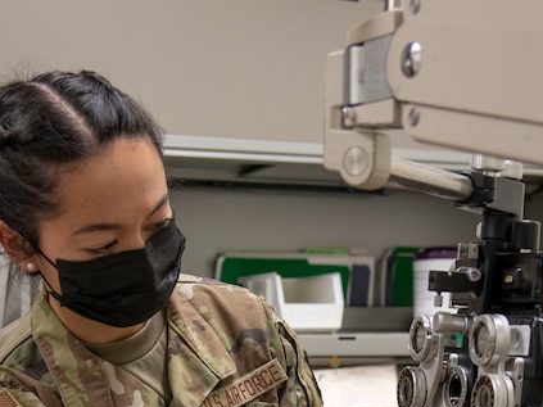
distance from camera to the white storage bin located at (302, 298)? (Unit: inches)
Maybe 104.2 in.
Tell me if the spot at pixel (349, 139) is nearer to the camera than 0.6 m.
Nope.
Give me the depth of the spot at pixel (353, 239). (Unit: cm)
Around 279.6 cm.
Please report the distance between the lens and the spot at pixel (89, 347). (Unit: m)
That's 1.884 m.
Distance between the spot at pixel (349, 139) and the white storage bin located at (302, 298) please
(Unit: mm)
~1257 mm
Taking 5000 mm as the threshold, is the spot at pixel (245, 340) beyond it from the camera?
Nope.
